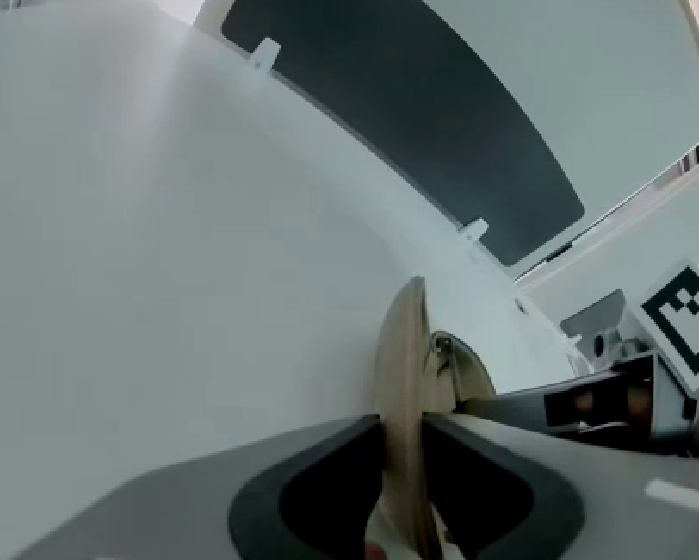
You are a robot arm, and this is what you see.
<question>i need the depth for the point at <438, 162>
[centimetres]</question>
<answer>About 45.6 centimetres.</answer>
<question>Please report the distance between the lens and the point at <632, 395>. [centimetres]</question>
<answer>It's about 8.3 centimetres away.</answer>
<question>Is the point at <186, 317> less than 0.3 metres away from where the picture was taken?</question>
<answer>Yes.</answer>
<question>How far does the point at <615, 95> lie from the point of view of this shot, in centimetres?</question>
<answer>I'd say 37.3 centimetres.</answer>
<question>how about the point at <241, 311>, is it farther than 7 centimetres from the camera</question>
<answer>Yes.</answer>
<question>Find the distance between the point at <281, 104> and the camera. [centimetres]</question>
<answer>I'd estimate 36.4 centimetres.</answer>
